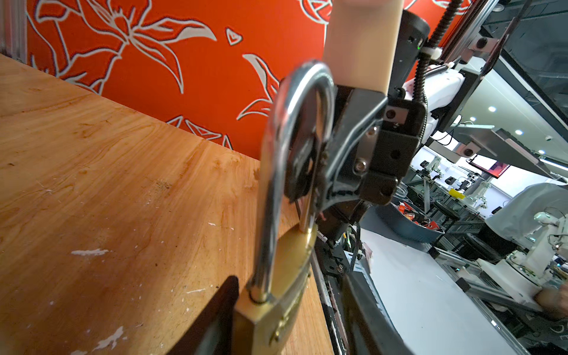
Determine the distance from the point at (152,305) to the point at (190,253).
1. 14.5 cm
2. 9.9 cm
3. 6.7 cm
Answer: 3. 6.7 cm
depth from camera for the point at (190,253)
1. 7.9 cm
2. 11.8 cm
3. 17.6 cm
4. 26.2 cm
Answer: 4. 26.2 cm
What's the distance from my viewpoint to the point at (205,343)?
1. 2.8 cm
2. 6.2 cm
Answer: 2. 6.2 cm
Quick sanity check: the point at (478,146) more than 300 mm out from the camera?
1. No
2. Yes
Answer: 2. Yes
